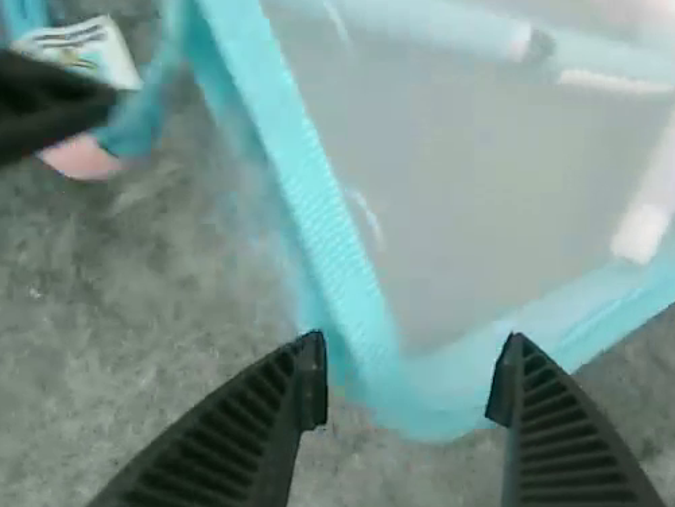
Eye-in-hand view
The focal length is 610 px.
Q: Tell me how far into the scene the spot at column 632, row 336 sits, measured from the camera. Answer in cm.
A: 20.1cm
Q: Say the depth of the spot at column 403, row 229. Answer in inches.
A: 7.7in
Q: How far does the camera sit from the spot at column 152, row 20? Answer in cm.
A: 19.2cm
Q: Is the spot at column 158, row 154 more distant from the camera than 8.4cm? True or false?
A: True
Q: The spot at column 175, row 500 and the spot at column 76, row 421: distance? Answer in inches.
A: 4.9in
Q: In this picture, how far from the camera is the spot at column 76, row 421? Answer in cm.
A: 19.2cm
